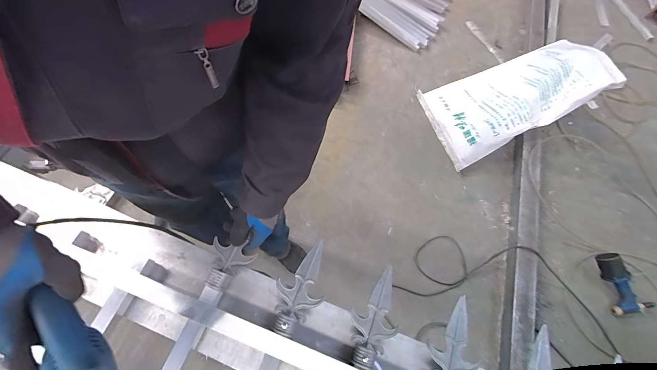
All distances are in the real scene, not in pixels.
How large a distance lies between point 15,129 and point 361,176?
1183 mm

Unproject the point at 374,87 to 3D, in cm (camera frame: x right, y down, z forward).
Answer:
(23.7, -50.4, 156.7)

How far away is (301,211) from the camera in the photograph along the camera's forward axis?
1.261 meters

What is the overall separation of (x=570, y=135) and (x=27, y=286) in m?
1.660

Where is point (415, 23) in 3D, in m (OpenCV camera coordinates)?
(0.484, -0.899, 1.693)

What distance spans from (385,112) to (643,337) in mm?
1274

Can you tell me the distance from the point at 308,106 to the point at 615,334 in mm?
1417

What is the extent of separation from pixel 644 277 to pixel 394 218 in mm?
946

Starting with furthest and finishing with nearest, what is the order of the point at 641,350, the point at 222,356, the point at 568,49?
the point at 568,49
the point at 641,350
the point at 222,356

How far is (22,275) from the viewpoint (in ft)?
0.964

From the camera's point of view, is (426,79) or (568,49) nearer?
(568,49)

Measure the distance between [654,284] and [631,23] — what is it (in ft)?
3.571

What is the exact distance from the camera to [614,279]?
1.086 meters

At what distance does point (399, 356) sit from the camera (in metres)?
0.492

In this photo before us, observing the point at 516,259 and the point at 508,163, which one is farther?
the point at 508,163

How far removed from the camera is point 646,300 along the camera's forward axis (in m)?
1.092

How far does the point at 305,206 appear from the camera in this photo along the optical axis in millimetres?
1271

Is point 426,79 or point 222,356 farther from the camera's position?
point 426,79

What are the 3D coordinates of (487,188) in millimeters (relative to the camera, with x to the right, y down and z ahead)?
(658, 13, 1248)

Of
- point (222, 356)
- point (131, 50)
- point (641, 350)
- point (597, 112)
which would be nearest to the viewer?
point (131, 50)

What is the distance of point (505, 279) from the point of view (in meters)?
1.139

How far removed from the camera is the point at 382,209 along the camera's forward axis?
1.254 metres

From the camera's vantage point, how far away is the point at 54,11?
147 mm
